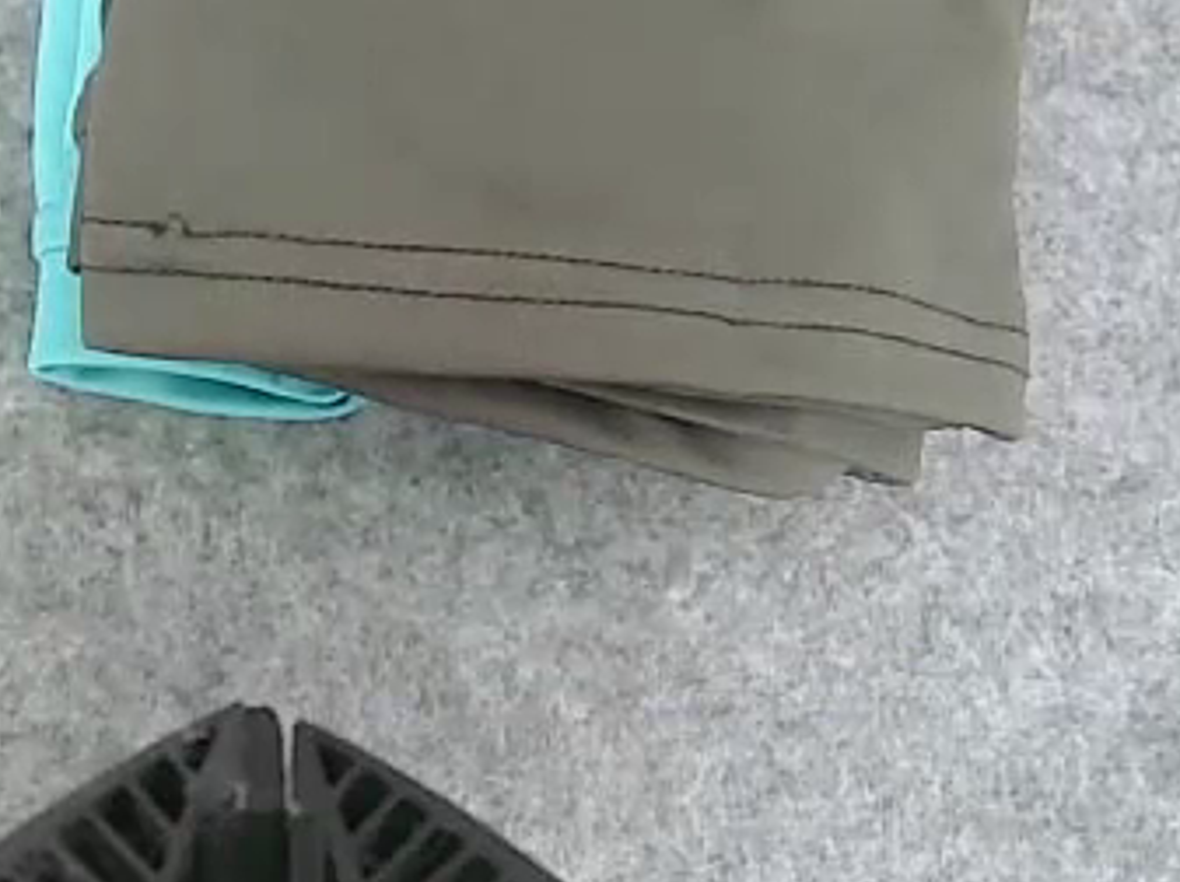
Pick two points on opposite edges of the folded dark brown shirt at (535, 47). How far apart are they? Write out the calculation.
Real size ≈ 16.1 cm
Edges: (44, 9), (1022, 86)
Apparent size = √((1022 - 44)² + (86 - 9)²) = 981 px
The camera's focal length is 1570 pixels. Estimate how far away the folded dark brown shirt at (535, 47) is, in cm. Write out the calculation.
Depth = focal length · real size / apparent size = 1570 · 16.1 / 981 = 25.8 cm
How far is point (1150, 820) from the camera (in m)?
0.303
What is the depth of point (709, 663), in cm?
28.4
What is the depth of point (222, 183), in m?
0.220
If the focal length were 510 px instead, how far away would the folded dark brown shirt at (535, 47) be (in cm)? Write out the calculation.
Depth = focal length · real size / apparent size = 510 · 16.1 / 981 = 8.4 cm
